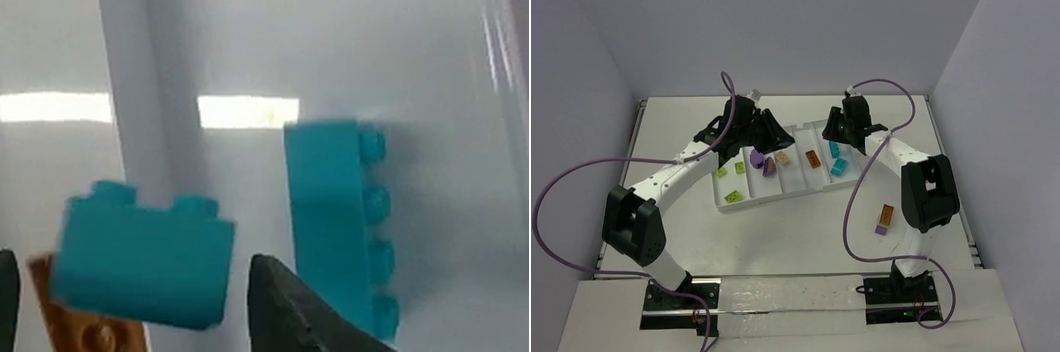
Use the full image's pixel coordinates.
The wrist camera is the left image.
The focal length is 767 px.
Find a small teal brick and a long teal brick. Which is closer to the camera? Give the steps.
Small teal brick: at (139, 259), depth ≈ 15.3 cm
Long teal brick: at (341, 224), depth ≈ 19.6 cm
Depths: 15.3 < 19.6
Closer: small teal brick
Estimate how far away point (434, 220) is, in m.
0.216
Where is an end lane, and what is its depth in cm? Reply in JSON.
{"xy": [298, 6], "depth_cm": 22.7}
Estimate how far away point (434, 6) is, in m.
0.213
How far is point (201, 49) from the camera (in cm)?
23.9
